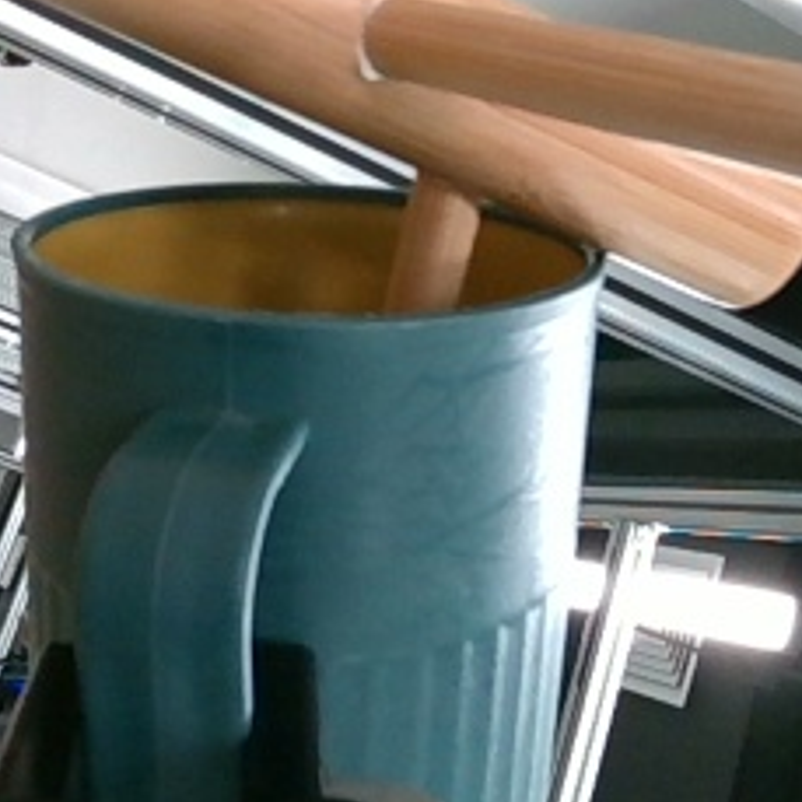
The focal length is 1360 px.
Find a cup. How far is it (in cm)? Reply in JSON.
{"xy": [267, 457], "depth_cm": 13.7}
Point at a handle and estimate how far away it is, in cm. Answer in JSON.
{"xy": [183, 499], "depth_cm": 13.4}
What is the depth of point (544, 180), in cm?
16.6
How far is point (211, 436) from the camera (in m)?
0.140
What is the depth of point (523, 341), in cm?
15.1
